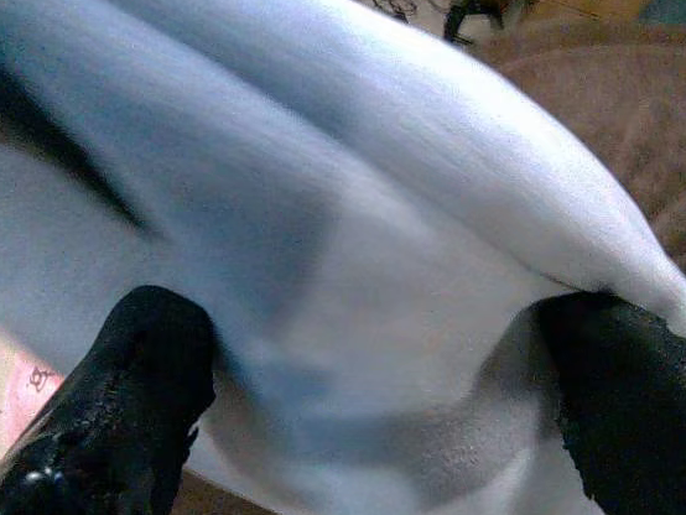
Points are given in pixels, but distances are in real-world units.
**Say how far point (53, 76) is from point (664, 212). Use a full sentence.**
The vector from point (53, 76) to point (664, 212) has a length of 556 mm.

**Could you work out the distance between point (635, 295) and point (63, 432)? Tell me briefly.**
Between point (635, 295) and point (63, 432), the distance is 89 mm.

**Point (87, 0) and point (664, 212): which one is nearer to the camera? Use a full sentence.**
Point (87, 0) and point (664, 212) differ in depth, and the closer of them is point (87, 0).

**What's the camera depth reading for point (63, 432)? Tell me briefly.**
The camera is separated from point (63, 432) by 60 mm.

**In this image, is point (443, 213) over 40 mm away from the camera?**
Yes.

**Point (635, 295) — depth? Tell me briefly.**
Point (635, 295) is at a depth of 85 mm.

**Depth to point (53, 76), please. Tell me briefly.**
The distance from the camera to point (53, 76) is 66 mm.

